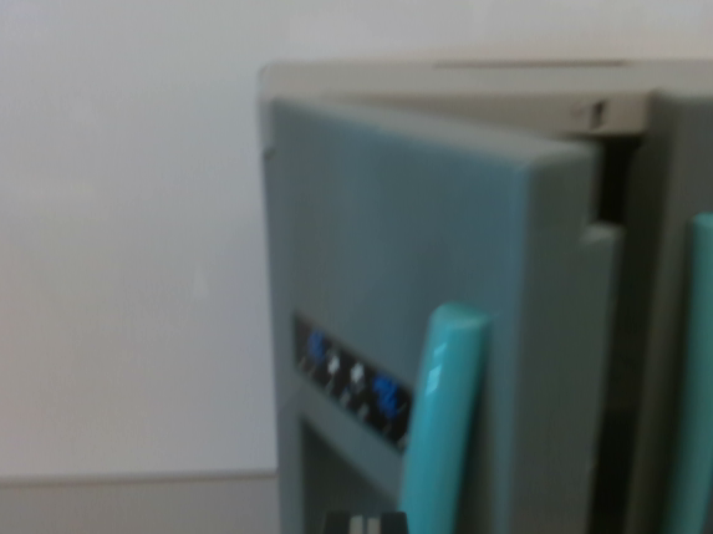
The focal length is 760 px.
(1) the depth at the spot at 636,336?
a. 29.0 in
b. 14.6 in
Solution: b. 14.6 in
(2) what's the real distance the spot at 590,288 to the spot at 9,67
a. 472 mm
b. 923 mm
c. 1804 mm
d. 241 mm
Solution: a. 472 mm
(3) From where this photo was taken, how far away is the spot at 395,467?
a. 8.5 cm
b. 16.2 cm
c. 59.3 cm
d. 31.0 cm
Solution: d. 31.0 cm
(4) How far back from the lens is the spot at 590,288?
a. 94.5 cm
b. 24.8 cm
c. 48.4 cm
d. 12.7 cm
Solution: b. 24.8 cm
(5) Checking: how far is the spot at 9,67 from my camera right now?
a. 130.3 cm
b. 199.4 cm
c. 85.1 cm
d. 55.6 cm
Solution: d. 55.6 cm
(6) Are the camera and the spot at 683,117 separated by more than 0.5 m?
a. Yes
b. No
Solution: b. No
